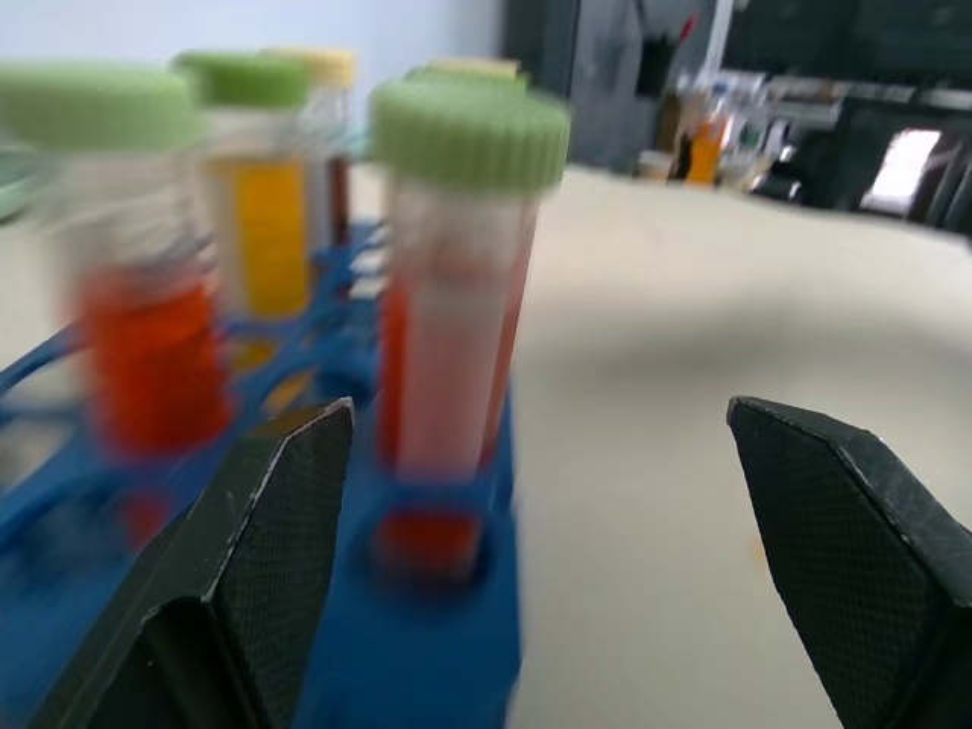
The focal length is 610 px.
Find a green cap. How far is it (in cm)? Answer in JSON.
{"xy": [467, 137], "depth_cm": 7.9}
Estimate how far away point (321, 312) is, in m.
0.20
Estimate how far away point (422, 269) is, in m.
0.09
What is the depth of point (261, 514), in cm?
6.6
